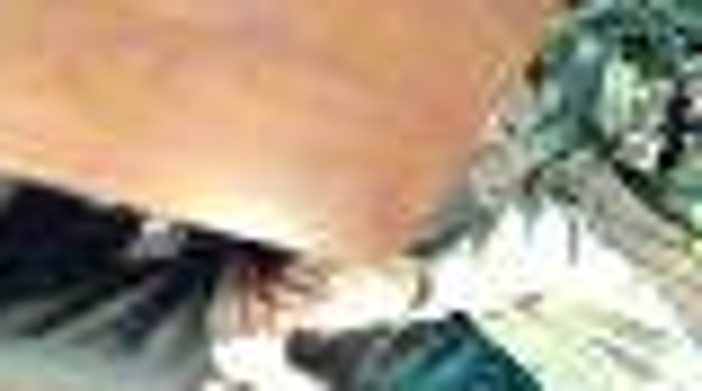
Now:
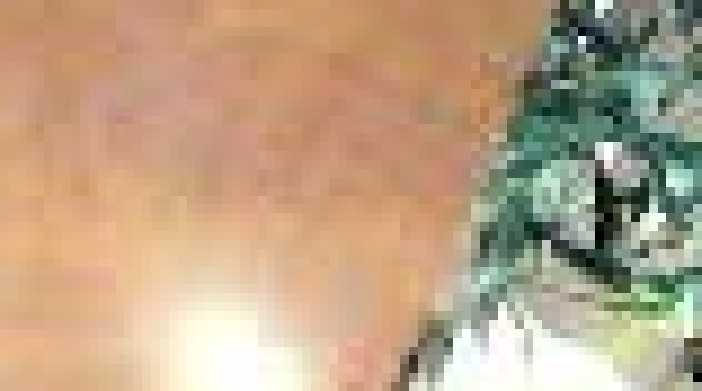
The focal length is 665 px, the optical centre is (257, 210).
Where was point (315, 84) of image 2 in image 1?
out of view
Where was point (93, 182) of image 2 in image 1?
out of view
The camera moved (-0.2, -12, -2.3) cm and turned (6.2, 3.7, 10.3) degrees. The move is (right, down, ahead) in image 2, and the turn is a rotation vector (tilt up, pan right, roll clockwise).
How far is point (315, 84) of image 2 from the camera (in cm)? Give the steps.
In image 1: out of view, so can't triangulate
Depth by eye ~ 33.3 cm
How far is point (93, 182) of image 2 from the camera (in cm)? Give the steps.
In image 1: out of view, so can't triangulate
Depth by eye ~ 27.6 cm
